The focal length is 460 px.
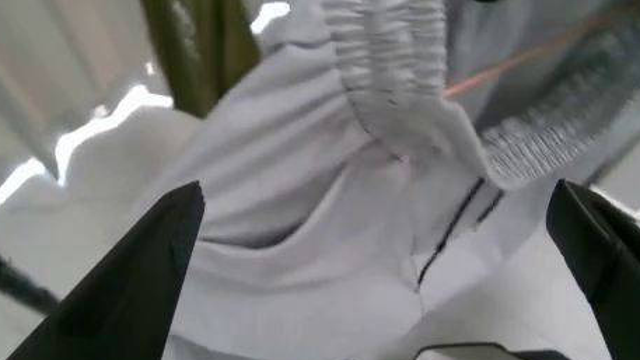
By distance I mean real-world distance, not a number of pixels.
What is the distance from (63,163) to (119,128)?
0.624 ft

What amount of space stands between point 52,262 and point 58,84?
1.557 feet

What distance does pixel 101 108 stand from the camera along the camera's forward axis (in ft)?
4.589

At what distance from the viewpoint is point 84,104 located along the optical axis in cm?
135.4

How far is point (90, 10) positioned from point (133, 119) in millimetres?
356

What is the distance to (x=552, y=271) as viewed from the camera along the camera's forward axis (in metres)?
1.199

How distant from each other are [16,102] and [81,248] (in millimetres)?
403

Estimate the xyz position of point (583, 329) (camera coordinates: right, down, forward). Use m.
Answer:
(0.672, 0.382, 1.102)

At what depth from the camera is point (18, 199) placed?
1.294m

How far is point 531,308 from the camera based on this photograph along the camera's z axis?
1137 millimetres

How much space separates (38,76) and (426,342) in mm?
1197

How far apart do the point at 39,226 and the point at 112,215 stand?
0.628 ft

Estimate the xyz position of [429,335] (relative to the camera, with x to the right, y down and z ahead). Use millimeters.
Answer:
(274, 389, 1101)

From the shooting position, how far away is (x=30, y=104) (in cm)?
123.0

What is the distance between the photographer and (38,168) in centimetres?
129.0

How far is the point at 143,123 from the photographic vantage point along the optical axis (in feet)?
4.755

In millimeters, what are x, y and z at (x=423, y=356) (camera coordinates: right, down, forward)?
(197, 334, 831)

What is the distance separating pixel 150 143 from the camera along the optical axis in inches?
55.65
